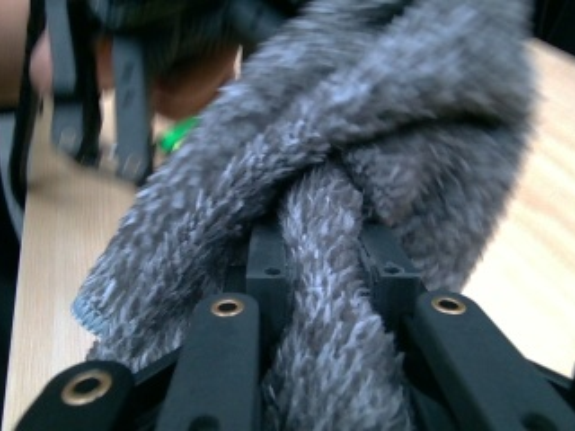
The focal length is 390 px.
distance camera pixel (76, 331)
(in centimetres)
21.5 centimetres.

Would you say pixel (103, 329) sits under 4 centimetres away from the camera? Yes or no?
No.

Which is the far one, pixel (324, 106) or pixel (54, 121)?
Pixel (54, 121).

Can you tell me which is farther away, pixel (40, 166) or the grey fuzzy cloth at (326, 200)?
Pixel (40, 166).

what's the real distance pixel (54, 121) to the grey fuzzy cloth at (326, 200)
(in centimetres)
9.2 centimetres.

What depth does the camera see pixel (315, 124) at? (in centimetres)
8.0 centimetres.

